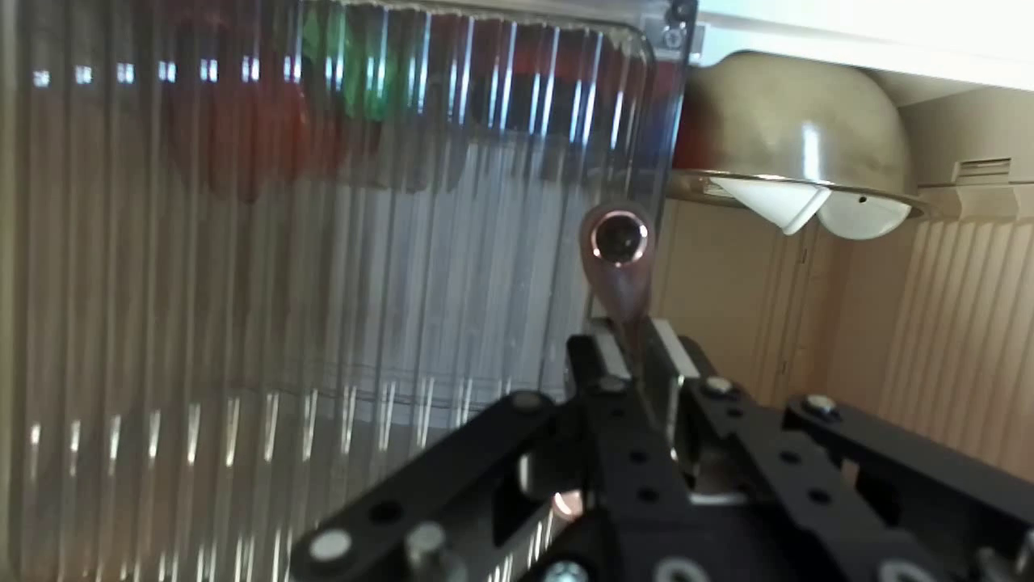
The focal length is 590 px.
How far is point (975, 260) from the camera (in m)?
0.32
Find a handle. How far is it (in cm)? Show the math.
Location: (621, 284)
Edge pixels: (588, 281), (650, 287)
Span in pixels = √((650 - 588)² + (287 - 281)²) = 62 px
Real span ≈ 1.8 cm
Distance = focal length · real span / span in pixels = 590 · 1.8 / 62 = 17.1 cm
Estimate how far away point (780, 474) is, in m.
0.09
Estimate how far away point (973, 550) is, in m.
0.10
